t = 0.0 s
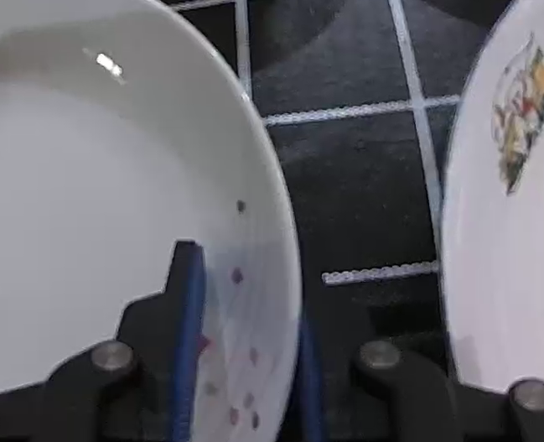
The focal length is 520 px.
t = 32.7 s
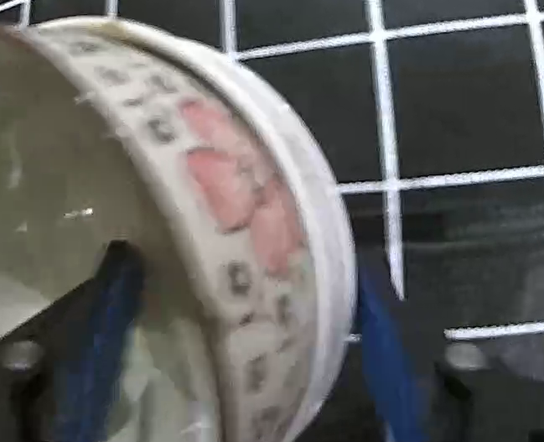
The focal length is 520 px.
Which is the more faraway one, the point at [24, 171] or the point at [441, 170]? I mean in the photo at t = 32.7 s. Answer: The point at [441, 170].
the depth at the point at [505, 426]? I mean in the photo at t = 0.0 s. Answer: 7.1 centimeters.
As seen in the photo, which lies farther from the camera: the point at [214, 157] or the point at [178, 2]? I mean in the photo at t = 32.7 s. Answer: The point at [178, 2].
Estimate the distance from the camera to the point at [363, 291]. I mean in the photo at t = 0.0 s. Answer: 13.0 centimeters.
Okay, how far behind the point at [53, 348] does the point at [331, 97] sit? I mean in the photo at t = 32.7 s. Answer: 7.3 centimeters.
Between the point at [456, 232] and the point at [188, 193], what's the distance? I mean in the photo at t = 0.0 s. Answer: 6.9 centimeters.
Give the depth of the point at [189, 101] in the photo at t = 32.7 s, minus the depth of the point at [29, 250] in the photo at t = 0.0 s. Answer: -5.1 centimeters.
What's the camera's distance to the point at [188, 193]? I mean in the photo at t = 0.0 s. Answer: 13.2 centimeters.
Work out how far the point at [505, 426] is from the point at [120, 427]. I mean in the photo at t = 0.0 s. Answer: 5.9 centimeters.
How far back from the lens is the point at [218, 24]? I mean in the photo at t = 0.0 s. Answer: 15.5 centimeters.
